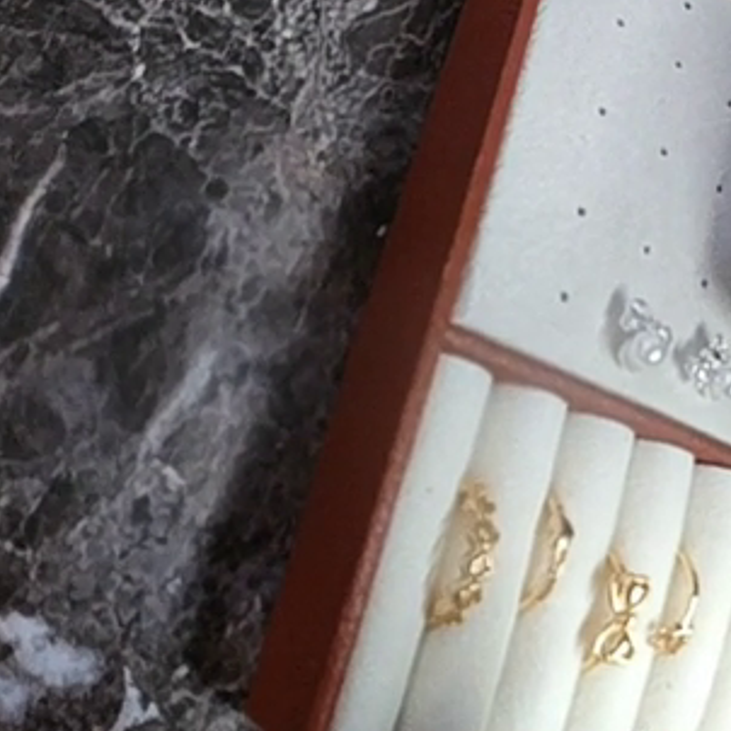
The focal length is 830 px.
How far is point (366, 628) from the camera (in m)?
0.103
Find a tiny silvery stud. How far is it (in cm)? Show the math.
Pixel: (642, 335)
Endpoints: (645, 303), (645, 369)
Apparent size = 369 − 303 = 66 px
True size ≈ 1.0 cm
Depth = focal length × true size / apparent size = 830 × 1.0 / 66 = 12.6 cm
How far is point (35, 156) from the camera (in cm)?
10.7
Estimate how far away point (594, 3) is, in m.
0.131
